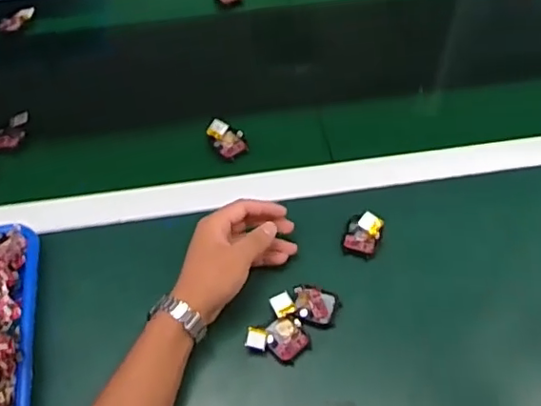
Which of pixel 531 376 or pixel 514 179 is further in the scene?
pixel 514 179

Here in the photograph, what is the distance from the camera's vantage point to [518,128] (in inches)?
24.67

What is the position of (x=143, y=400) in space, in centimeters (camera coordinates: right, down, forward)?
(-10.2, 15.9, 45.9)

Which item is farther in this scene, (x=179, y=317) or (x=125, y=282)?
(x=125, y=282)

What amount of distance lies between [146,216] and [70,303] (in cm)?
11.7

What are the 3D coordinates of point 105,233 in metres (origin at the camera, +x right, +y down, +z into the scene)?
(-0.173, 0.032, 0.598)

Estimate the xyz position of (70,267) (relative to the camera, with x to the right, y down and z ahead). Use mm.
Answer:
(-201, 65, 575)

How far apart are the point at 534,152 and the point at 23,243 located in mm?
528

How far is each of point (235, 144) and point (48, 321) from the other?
27.6 cm

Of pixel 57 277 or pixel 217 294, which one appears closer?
pixel 217 294

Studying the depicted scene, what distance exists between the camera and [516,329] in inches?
21.36

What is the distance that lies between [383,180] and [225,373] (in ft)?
0.860

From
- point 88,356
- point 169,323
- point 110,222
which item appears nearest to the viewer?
point 169,323

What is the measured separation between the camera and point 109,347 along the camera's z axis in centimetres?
55.3

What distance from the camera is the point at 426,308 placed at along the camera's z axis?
55.3 centimetres

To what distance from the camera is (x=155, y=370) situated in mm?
470

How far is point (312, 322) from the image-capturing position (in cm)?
53.7

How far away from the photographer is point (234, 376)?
1.697ft

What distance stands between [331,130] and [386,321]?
0.243m

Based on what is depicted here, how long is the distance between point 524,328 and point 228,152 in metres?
0.358

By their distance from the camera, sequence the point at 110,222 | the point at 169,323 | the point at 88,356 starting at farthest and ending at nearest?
the point at 110,222
the point at 88,356
the point at 169,323

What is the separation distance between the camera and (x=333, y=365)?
0.521 metres

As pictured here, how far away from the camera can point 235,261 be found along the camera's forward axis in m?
0.518
